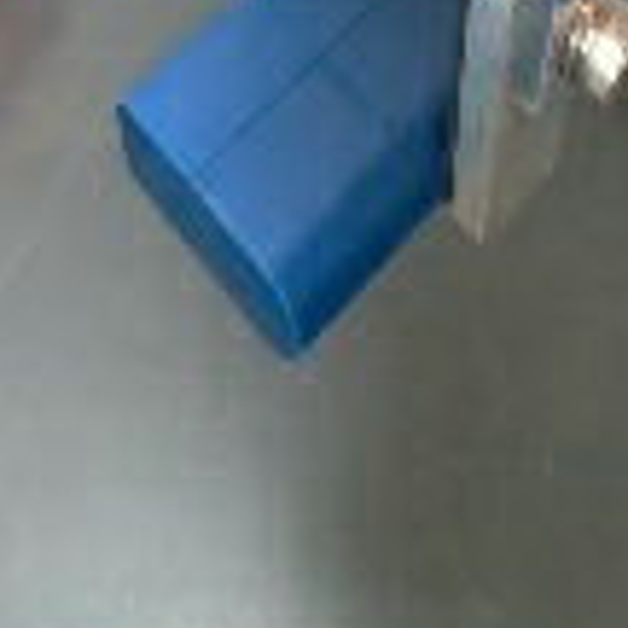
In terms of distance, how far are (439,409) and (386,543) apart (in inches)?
1.19

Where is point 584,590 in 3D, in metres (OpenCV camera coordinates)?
(0.063, 0.048, 0.212)

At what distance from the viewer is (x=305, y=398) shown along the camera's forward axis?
235 millimetres

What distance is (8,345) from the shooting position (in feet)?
0.807

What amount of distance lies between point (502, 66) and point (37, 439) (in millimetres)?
163

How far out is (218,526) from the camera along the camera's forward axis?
0.731ft

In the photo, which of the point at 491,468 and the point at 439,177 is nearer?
the point at 439,177

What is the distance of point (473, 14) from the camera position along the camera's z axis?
10.8 cm

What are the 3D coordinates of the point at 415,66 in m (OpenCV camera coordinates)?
(0.015, -0.027, 0.132)

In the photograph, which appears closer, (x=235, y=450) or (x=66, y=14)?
(x=235, y=450)

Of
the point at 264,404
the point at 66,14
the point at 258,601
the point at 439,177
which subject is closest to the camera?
the point at 439,177

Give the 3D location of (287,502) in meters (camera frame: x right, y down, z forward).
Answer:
(-0.006, 0.034, 0.224)

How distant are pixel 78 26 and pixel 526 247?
0.153 m

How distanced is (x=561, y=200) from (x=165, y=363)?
0.116 m

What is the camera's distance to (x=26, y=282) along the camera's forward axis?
0.254 m

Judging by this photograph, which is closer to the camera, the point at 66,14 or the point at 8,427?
the point at 8,427

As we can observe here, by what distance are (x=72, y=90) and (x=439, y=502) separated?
0.490 feet

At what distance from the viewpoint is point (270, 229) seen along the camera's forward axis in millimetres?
121

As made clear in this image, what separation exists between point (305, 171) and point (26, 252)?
0.156m

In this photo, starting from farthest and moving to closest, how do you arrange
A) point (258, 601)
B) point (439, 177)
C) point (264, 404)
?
1. point (264, 404)
2. point (258, 601)
3. point (439, 177)

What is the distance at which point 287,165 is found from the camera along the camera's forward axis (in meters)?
0.125

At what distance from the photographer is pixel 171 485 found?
228mm

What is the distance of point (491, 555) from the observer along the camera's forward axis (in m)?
0.216
